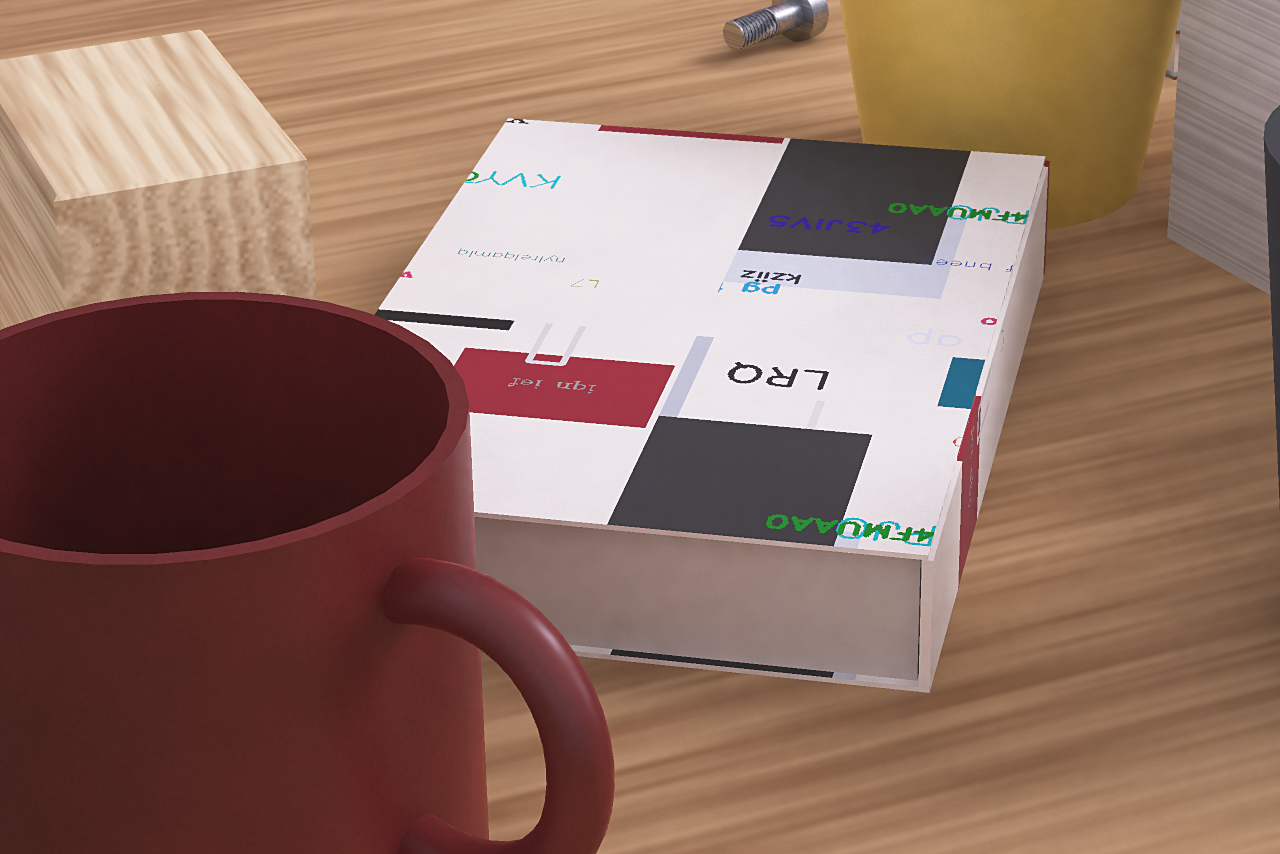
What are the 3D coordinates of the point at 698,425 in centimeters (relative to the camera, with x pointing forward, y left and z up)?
(61.2, -1.1, 0.0)

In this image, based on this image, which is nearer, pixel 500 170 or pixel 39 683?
pixel 39 683

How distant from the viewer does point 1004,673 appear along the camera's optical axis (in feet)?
1.920

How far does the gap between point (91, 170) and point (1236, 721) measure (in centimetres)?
23.9

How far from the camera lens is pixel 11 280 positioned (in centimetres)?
68.4

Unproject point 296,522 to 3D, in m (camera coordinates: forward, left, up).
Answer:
(0.557, 0.058, -0.016)

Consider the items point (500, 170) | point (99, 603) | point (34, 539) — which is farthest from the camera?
point (500, 170)

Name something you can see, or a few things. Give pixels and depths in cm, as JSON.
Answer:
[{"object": "mug", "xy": [270, 636], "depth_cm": 47.2}]

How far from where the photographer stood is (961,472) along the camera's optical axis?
1.968ft

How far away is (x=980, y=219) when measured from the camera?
0.693 m

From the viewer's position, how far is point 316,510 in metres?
0.554

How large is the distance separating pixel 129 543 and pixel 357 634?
90 millimetres

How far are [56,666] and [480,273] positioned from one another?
0.217 metres

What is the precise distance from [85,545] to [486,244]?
0.515 ft

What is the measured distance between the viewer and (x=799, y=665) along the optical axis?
0.586 m

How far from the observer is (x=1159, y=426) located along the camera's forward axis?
66.8 centimetres

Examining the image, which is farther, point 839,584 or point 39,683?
point 839,584

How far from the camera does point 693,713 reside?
57.5cm
